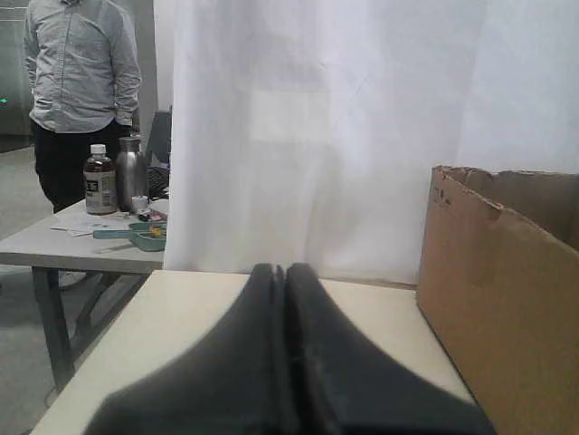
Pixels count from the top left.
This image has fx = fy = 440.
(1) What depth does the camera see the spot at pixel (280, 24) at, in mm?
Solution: 592 mm
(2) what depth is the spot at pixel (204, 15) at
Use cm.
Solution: 58.7 cm
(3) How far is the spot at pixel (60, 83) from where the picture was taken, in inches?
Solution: 58.7 in
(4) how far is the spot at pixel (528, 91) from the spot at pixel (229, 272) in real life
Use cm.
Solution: 50.2 cm
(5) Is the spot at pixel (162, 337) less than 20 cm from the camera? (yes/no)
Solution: no
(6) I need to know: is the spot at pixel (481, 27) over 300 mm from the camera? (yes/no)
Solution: yes
